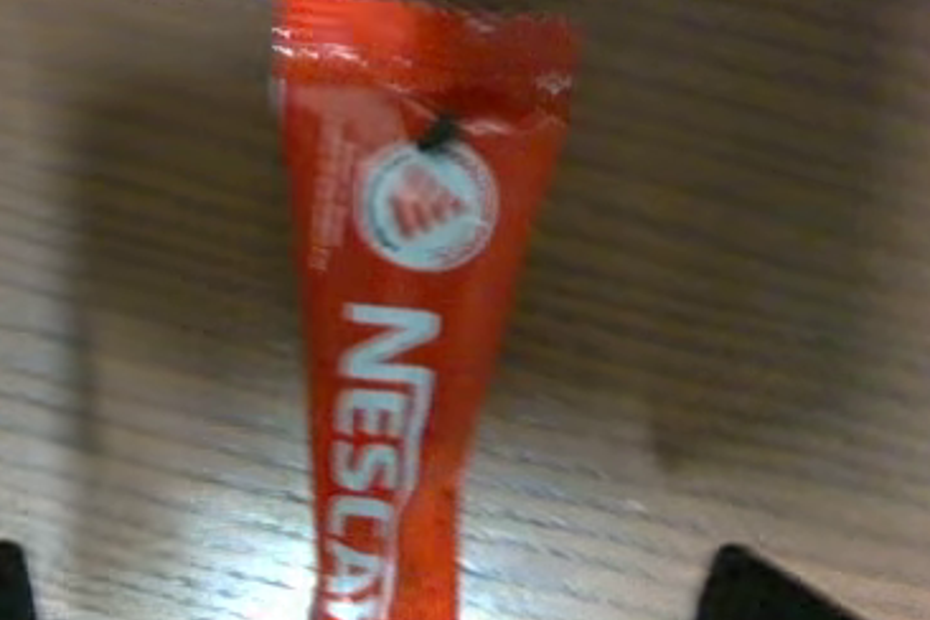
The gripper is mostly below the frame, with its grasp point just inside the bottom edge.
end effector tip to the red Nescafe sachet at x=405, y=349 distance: 2.9 centimetres
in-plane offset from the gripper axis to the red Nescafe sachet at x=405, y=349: right: 0.6 centimetres / up: 2.5 centimetres
